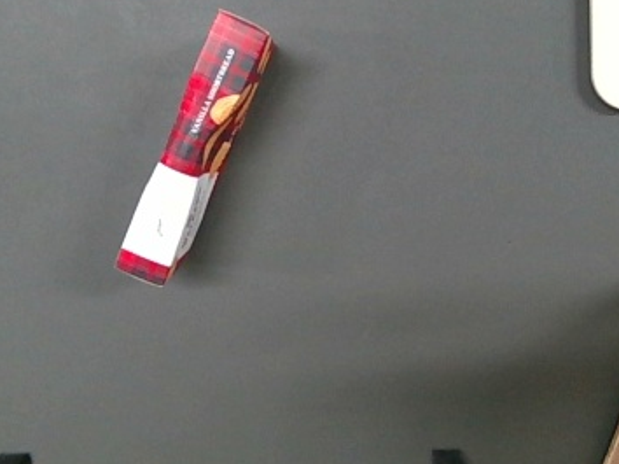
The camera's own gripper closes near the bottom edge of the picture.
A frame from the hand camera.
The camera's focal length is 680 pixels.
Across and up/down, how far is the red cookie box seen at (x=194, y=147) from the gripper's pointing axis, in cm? It's 4.8 cm left and 6.1 cm up in the gripper's frame.
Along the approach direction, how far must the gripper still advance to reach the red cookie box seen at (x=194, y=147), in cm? Looks like 36.7 cm.
